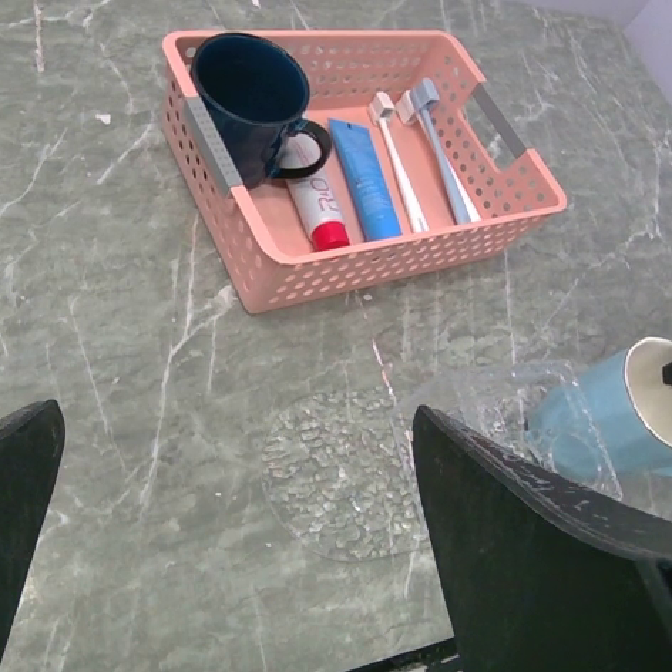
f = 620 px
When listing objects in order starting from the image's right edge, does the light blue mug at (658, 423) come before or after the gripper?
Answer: before
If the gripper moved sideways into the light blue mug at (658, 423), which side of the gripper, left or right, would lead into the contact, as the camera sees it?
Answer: right
